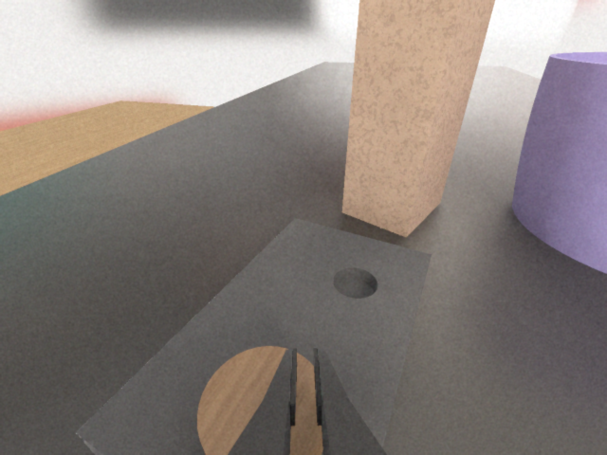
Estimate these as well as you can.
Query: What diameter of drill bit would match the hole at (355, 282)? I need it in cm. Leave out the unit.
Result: 2.6
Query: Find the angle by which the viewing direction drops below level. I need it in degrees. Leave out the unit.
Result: 33
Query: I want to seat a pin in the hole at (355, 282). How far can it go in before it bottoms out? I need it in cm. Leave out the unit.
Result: 1.0
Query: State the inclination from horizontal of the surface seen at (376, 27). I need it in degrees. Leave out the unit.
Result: 90
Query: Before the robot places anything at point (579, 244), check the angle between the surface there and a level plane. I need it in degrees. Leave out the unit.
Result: 78
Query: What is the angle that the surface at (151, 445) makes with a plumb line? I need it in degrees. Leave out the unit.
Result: 90
